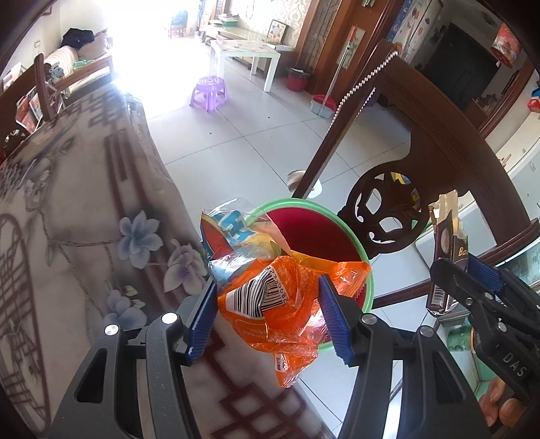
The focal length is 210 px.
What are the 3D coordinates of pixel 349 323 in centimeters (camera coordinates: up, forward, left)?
(-3.8, 7.3, -3.2)

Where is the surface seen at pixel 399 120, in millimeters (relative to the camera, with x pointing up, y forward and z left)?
(1540, 2271, -1870)

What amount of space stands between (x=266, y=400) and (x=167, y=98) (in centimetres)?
207.0

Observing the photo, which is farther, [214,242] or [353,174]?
[353,174]

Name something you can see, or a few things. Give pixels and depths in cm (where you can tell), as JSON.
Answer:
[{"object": "white low table", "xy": [246, 54], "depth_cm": 128.7}, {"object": "purple stool", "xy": [209, 93], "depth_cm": 133.1}, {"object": "flower-patterned cloth", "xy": [84, 220]}, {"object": "pack", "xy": [447, 243], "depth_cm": 9.6}]

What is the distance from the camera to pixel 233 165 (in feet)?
4.01

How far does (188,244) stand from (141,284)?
6.7 centimetres

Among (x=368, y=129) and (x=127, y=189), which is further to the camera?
(x=368, y=129)

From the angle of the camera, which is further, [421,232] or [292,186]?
[292,186]

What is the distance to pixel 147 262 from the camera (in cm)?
18.3

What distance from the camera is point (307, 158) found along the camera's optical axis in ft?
4.58

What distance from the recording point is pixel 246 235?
0.364 feet

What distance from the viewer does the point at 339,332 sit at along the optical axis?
0.07 metres

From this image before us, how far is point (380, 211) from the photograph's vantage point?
36.5 cm

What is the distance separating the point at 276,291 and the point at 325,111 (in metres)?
1.97

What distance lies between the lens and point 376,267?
3.644 feet

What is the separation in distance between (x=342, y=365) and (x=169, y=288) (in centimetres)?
101.6

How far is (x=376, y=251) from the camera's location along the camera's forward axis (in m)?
0.40
